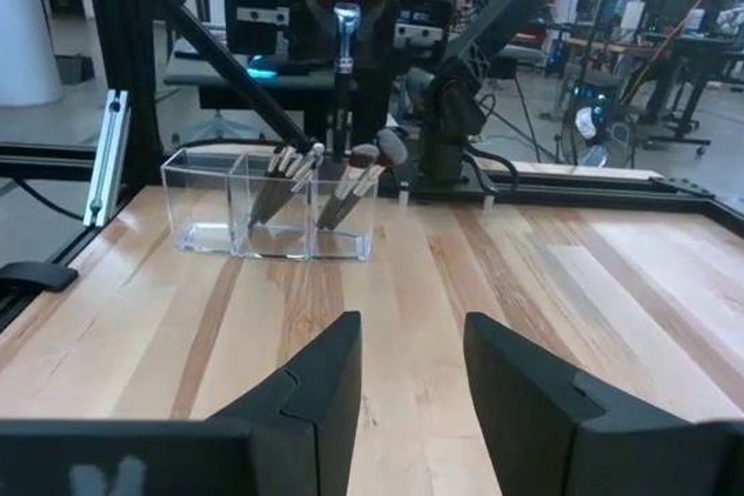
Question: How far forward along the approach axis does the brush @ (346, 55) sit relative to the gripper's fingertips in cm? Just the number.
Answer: 27

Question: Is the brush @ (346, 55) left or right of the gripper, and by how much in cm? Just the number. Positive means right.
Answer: -3

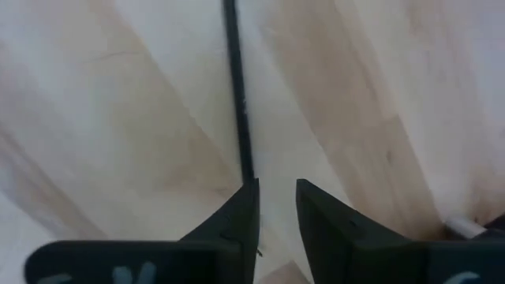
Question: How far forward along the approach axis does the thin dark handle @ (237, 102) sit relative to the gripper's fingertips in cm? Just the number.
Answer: 2

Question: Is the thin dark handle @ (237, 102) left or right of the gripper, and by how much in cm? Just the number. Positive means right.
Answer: -2

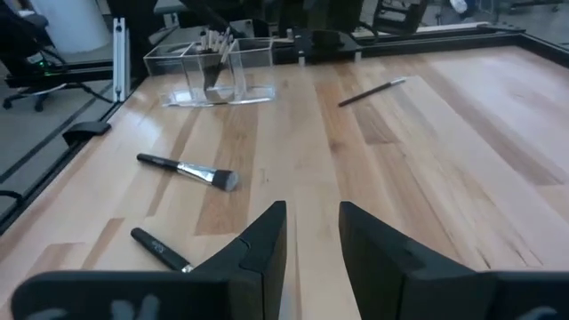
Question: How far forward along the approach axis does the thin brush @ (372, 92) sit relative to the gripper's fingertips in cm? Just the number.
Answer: 35

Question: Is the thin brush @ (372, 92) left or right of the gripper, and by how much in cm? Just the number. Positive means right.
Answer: 12

